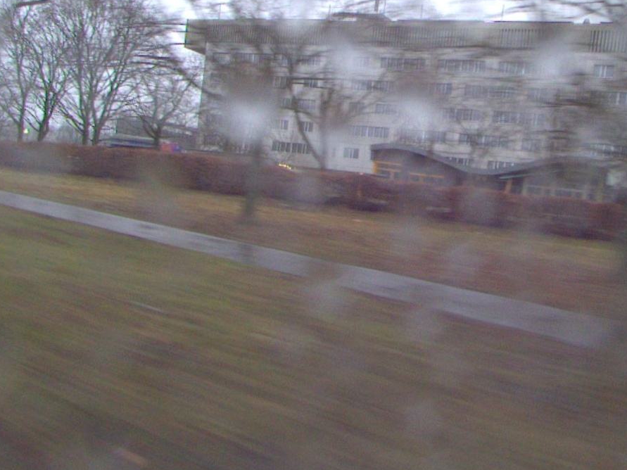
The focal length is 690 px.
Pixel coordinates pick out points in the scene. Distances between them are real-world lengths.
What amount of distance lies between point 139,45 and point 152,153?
23.8m

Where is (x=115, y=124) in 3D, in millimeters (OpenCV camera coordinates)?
(-16924, -9266, 63996)

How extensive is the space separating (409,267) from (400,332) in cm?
744

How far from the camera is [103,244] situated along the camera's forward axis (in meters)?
12.2

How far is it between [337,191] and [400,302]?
3262cm

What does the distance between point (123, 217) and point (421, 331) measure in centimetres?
1422

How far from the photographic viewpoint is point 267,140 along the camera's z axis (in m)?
21.9

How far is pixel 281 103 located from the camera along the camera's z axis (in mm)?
21504

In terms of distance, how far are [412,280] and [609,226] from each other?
80.4ft

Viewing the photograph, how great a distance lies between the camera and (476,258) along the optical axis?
18.4 metres

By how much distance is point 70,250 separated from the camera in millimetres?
10921

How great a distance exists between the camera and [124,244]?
12.5 metres

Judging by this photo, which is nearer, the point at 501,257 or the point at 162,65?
the point at 501,257

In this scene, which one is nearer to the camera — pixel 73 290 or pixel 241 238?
pixel 73 290

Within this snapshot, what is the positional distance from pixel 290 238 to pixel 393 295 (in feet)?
29.9

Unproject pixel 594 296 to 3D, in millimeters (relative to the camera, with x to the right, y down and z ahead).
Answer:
(4980, 1069, 11761)

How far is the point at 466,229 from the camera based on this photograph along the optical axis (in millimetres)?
33702

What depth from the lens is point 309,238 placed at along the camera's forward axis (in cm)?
1898

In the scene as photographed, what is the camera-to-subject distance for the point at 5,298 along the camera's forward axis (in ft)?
22.5

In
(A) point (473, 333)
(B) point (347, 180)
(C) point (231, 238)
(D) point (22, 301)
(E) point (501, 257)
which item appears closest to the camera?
(D) point (22, 301)

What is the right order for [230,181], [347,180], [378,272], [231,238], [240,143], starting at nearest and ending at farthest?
[378,272] < [231,238] < [347,180] < [230,181] < [240,143]

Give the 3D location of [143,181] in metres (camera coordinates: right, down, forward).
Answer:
(-10.68, -3.33, 47.01)

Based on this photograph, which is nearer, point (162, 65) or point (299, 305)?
point (299, 305)
